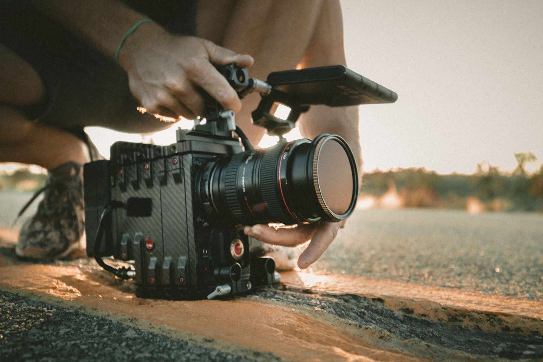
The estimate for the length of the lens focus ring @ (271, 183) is 71 millimetres.
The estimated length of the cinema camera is 372 millimetres.
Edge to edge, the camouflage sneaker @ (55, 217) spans 104 millimetres.
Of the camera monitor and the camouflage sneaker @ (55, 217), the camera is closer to the camera monitor.
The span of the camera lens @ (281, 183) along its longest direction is 164 millimetres.
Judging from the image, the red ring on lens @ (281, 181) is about 73 millimetres long.
